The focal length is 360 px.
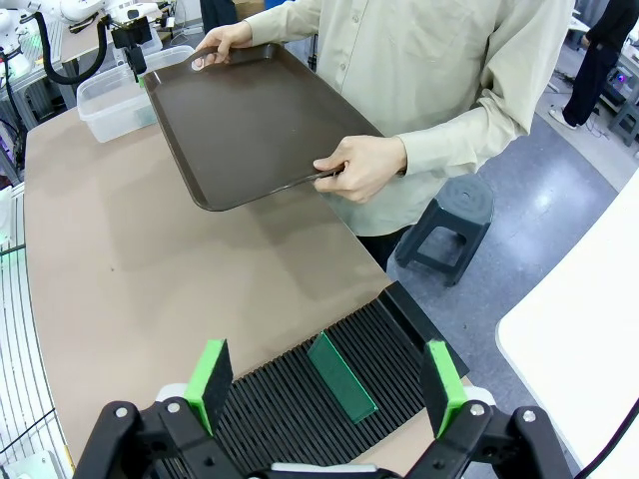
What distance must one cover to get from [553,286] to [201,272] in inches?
26.36

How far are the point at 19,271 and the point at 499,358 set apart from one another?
1.756 metres

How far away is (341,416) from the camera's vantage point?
450 mm

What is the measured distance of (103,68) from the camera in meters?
1.578

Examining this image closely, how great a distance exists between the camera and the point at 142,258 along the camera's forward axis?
573 mm

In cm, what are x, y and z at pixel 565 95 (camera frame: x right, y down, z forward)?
(257.5, -160.7, 285.5)

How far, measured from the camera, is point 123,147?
72.1 centimetres

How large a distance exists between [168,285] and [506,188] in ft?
6.694

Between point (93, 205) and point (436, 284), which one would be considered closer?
point (93, 205)

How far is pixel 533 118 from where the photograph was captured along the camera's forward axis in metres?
2.484

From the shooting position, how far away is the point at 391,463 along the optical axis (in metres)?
0.421

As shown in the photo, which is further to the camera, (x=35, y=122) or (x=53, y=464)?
(x=35, y=122)

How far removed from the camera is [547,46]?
14.86 inches

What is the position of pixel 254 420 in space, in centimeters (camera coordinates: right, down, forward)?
(-8.7, 23.0, 43.5)

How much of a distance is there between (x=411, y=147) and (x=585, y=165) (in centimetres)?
273.5

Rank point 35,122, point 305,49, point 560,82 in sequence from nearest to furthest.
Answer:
point 35,122, point 305,49, point 560,82

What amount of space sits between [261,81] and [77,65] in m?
1.864

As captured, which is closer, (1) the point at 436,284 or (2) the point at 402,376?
(2) the point at 402,376

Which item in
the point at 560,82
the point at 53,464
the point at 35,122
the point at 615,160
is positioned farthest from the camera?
the point at 560,82

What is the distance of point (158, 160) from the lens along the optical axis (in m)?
0.704

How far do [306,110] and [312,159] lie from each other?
0.125 metres

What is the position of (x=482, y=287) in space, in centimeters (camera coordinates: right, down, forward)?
(78.3, 18.7, 158.4)

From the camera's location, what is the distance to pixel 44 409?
19.91 inches
